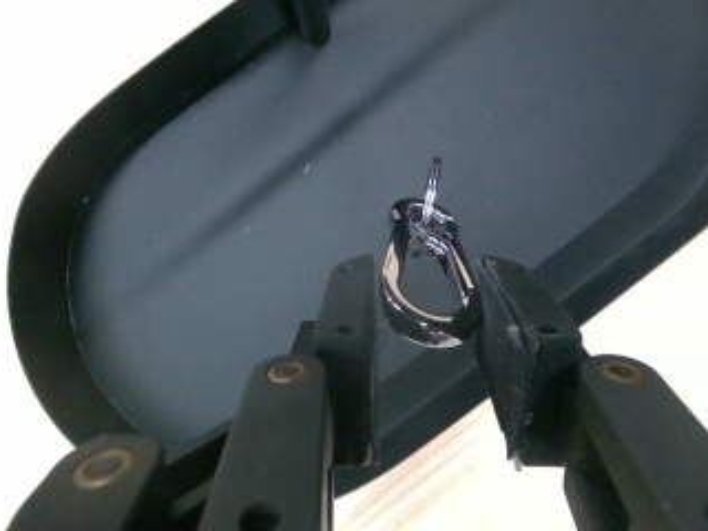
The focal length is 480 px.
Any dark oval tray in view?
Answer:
Yes.
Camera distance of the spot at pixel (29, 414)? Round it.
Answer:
19 cm.
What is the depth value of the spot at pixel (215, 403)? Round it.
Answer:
19 cm.
